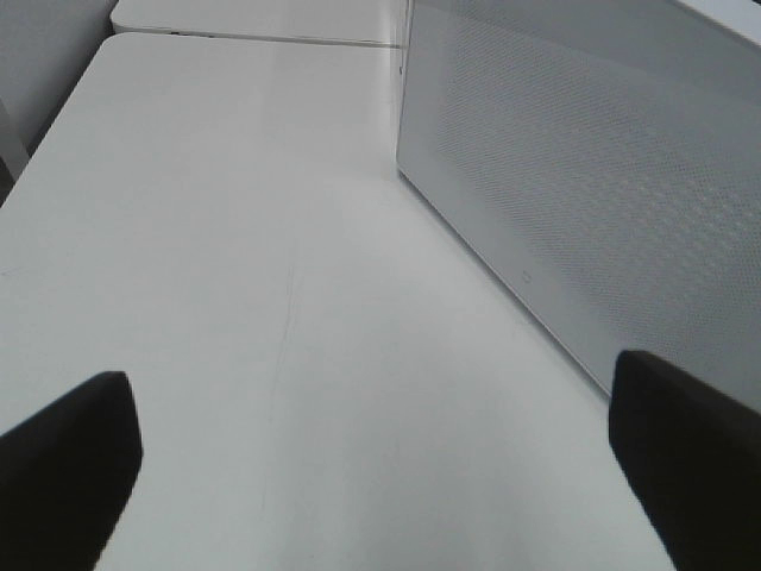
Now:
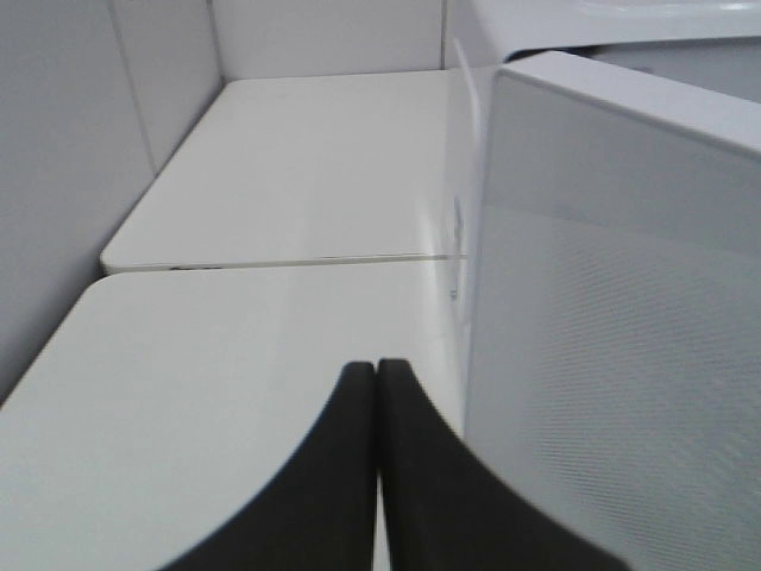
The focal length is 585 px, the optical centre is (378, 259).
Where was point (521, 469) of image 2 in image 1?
[426, 166]
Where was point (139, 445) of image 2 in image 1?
[163, 149]
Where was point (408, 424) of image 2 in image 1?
on the gripper
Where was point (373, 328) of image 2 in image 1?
[338, 93]
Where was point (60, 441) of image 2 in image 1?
[102, 143]
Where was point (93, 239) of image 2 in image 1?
[101, 1]
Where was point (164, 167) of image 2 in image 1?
out of view
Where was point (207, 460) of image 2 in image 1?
[214, 162]
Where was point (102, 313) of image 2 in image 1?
[118, 61]
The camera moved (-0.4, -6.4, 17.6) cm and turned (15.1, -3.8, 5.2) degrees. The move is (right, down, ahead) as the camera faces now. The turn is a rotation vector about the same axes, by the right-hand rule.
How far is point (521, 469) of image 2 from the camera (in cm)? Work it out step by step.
Same point in image 1: (426, 166)
Lens distortion: small
Without the rotation = (426, 166) rotated by (-15.1, 3.8, -5.2) degrees = (463, 315)
Shift in y = 315 − 469 = -154 px
Pixels from centre = 315 − 259 = 56 px
Depth = (focal length × move down − pixels from centre × move ahead) / shift = (585 × (-6.4) − 56 × 17.6) / (-154) = (-3744 − 985.6) / (-154) = -4729.6 / (-154) = 30.7 cm
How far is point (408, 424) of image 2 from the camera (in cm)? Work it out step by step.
Same point in image 1: it moves with the camera, so can't triangulate
Depth ≈ 9.1 cm
